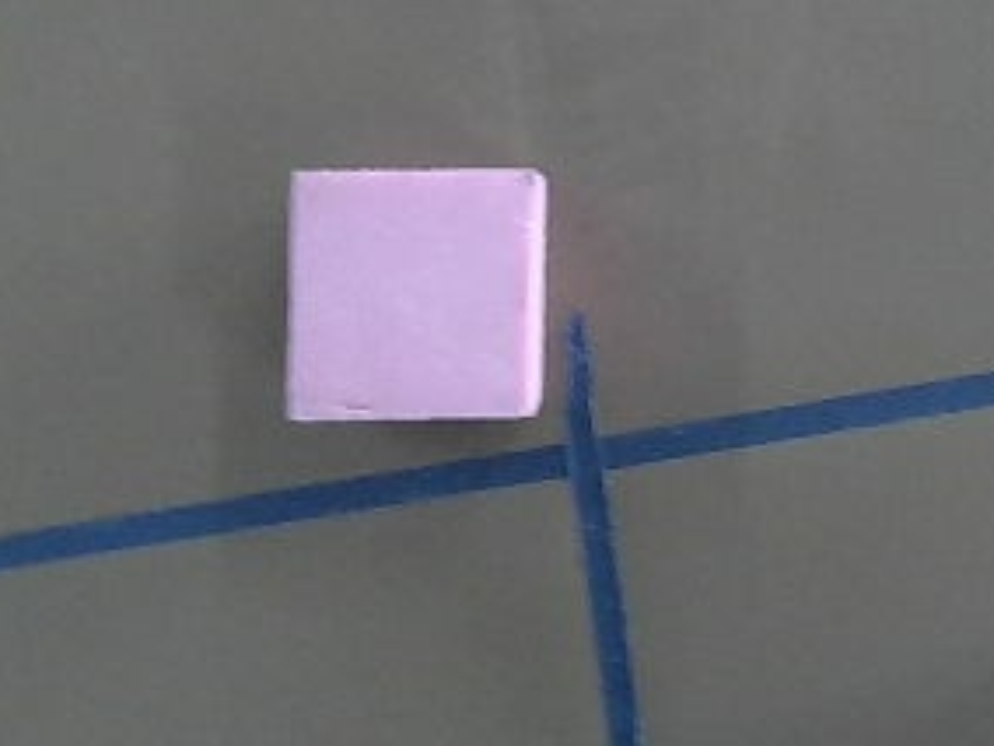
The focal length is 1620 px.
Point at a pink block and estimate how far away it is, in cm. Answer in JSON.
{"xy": [418, 267], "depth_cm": 36.8}
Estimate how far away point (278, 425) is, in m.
0.42
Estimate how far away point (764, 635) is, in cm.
42.7
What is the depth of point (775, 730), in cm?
42.4
